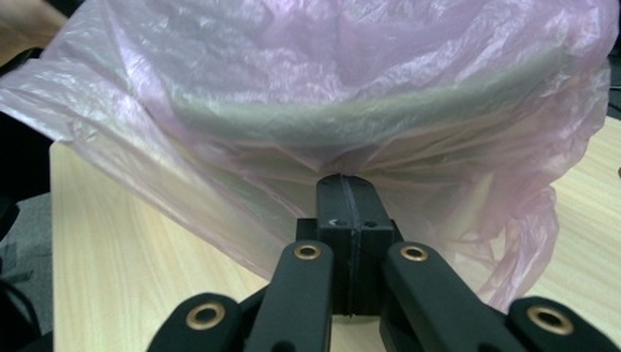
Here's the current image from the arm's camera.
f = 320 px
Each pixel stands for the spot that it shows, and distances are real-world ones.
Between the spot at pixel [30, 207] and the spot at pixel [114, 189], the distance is 1526 millimetres.
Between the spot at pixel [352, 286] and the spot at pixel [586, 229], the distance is 297 millimetres.
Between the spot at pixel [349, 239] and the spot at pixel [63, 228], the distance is 380 millimetres.
